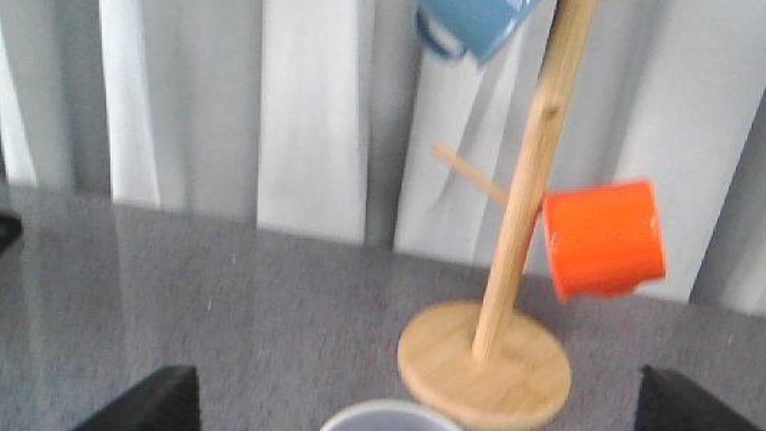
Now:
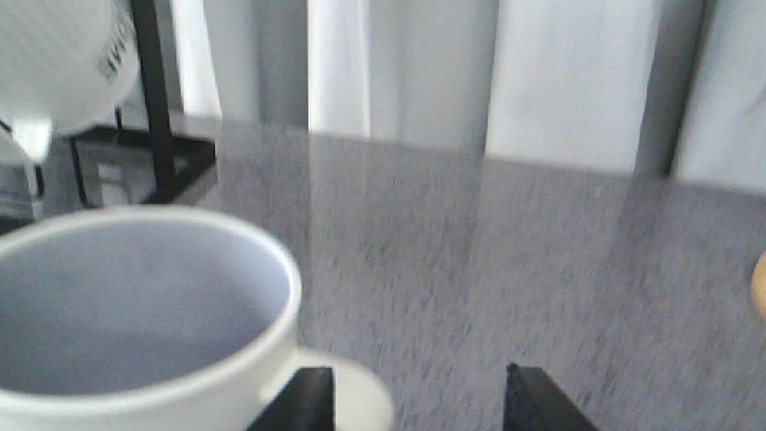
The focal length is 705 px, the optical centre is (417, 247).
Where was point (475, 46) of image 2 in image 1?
[245, 140]
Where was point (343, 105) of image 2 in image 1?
[138, 181]
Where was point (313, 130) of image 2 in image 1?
[115, 198]
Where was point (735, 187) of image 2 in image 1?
[431, 256]
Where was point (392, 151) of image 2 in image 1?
[176, 220]
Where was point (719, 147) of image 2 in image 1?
[418, 229]
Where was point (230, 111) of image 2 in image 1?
[45, 178]
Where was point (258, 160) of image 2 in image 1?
[60, 229]
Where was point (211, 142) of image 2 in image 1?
[17, 218]
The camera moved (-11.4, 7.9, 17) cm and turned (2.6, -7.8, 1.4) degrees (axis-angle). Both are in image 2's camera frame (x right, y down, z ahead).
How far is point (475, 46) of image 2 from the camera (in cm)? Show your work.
Match in image 1: (245, 140)
Lens distortion: small
With the camera's turn undone = (245, 140) rotated by (-2.6, 7.8, -1.4) degrees = (343, 178)
Disparity in x = 343 - 475 = -132 px
Pixels from centre = 343 - 417 = -74 px
Depth = (focal length × move right - pixels from centre × move ahead) / disparity = (705 × (-11.4) - (-74) × 17) / (-132) = (-8037 - (-1258)) / (-132) = -6779 / (-132) = 51.4 cm
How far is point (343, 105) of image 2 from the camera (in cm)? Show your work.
Match in image 1: (138, 181)
Lens distortion: small
With the camera's turn undone = (138, 181) rotated by (-2.6, 7.8, -1.4) degrees = (244, 221)
Disparity in y = 221 - 105 = 116 px
Pixels from centre = 221 - 247 = -26 px
Depth = (focal length × move down - pixels from centre × move ahead) / disparity = (705 × 7.9 - (-26) × 17) / 116 = (5569.5 - (-442)) / 116 = 6011.5 / 116 = 51.8 cm
